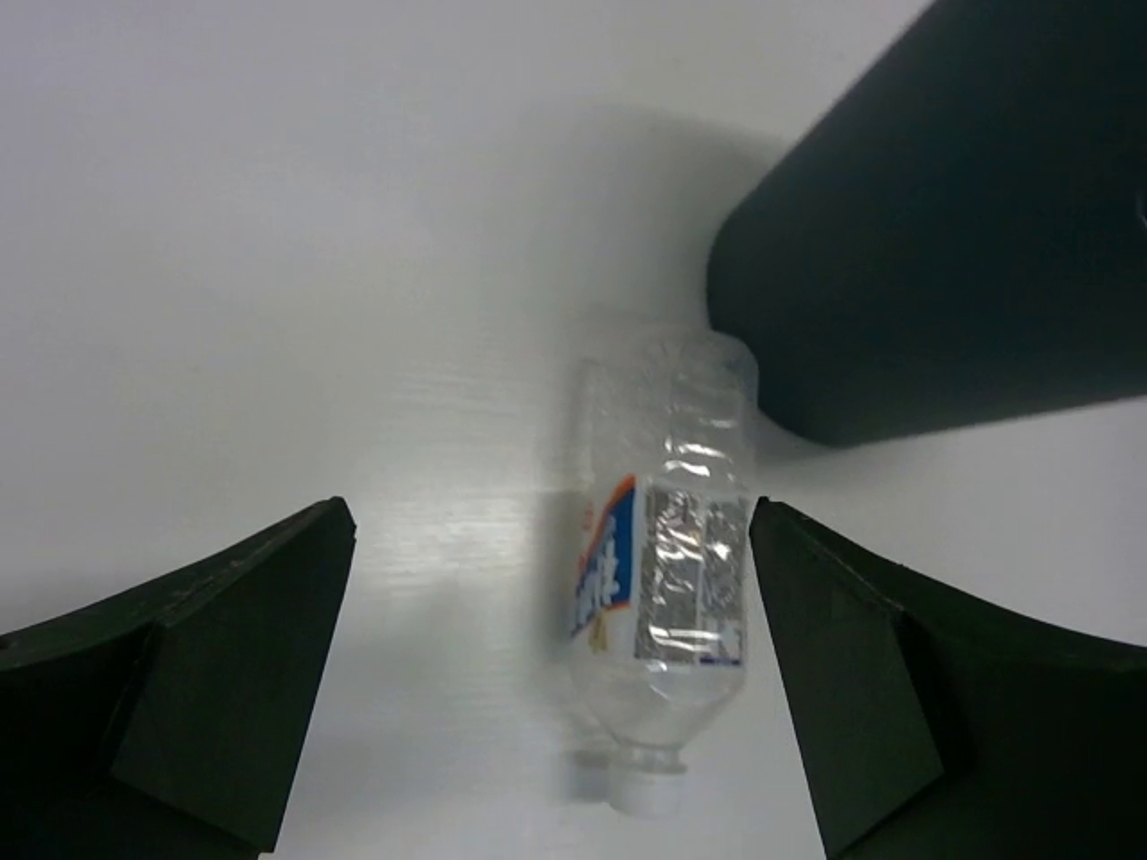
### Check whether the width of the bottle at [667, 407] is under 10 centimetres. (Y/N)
Y

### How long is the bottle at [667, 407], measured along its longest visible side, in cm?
About 19.4 centimetres

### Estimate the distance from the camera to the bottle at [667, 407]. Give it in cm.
About 29.0 centimetres

